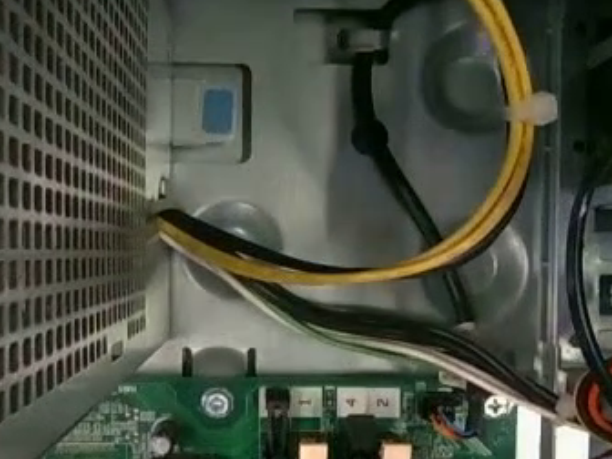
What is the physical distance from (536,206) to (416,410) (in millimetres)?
65

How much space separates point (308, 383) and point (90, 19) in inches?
4.45

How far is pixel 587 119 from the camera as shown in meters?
0.196

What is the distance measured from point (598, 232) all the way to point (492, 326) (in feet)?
0.124

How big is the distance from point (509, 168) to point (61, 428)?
3.40 inches

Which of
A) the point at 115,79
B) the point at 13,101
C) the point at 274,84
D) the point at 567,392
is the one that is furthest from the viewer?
the point at 274,84

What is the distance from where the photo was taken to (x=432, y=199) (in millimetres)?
200

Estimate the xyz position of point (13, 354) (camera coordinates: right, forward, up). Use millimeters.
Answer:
(-30, 71, -13)

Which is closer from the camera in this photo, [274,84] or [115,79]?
[115,79]

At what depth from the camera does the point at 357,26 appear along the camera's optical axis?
200 mm

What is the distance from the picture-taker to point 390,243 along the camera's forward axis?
0.199m

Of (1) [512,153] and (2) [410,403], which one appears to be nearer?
(1) [512,153]

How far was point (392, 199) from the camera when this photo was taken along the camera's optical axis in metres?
0.200

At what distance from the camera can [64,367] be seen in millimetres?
89

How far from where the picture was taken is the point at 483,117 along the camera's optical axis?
0.202m

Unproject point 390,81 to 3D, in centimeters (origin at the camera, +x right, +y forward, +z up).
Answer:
(2.3, 20.1, 4.0)

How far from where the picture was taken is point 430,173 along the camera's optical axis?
0.658ft

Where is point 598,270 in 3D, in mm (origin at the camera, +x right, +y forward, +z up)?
(79, 197, -11)

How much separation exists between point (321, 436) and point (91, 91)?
0.108 m

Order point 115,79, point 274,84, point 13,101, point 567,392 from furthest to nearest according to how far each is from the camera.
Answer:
1. point 274,84
2. point 567,392
3. point 115,79
4. point 13,101

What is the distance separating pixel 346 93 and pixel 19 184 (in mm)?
137

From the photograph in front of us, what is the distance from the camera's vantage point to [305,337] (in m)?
0.195
